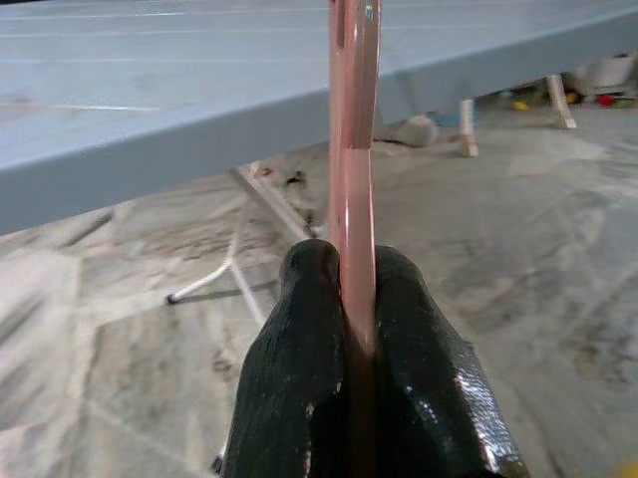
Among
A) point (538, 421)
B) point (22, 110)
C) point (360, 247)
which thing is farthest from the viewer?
point (538, 421)

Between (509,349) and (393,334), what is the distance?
3.526ft

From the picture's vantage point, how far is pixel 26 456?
89.3 cm

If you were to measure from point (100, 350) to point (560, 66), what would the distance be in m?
1.194

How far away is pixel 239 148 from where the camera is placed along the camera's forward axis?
296mm

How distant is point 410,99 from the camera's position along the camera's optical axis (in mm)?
340

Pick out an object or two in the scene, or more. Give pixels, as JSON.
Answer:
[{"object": "hanger", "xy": [354, 149]}]

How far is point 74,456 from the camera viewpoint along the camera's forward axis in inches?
34.77

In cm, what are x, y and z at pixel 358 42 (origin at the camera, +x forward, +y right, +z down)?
(7.5, 0.7, -3.7)

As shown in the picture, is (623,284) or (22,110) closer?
(22,110)

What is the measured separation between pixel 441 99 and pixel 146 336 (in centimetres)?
104.9

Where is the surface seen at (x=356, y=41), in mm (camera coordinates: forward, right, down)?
(75, 7, -37)

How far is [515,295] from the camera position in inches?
44.60

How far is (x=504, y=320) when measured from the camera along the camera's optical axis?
106.7cm

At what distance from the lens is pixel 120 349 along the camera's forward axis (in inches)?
43.25

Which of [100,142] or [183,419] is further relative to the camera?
[183,419]

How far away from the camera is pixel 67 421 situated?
37.23 inches

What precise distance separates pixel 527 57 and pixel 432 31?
99 mm
